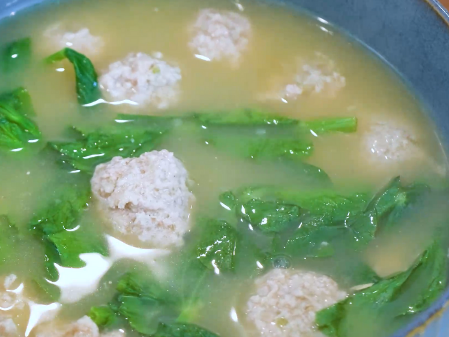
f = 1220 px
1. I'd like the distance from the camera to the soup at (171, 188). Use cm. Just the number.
37.3
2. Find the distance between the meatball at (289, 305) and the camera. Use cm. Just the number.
35.3
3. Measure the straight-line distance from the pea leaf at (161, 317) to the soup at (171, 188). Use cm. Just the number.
4.1
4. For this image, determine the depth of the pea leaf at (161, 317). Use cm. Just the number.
35.5
